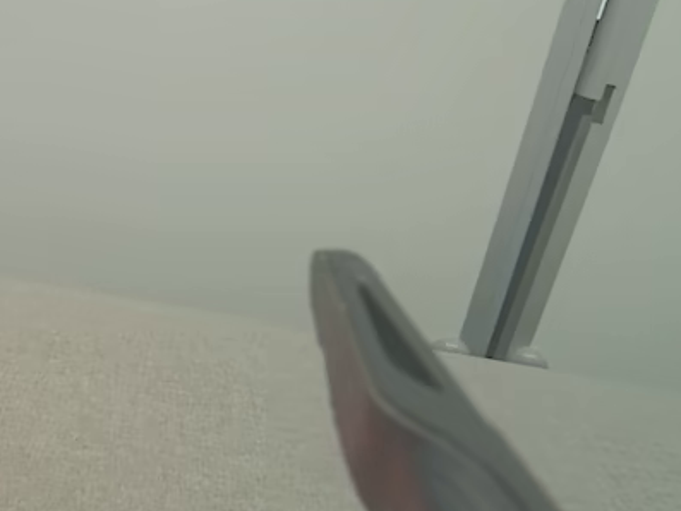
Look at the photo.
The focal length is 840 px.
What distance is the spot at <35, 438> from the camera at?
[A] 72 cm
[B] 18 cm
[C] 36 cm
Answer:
[C] 36 cm
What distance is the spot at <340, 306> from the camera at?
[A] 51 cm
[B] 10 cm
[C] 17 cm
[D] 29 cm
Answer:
[B] 10 cm
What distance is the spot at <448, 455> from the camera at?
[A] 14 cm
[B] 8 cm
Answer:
[B] 8 cm
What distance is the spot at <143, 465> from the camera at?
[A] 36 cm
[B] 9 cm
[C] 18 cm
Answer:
[A] 36 cm
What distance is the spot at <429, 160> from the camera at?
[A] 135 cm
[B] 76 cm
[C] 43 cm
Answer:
[B] 76 cm
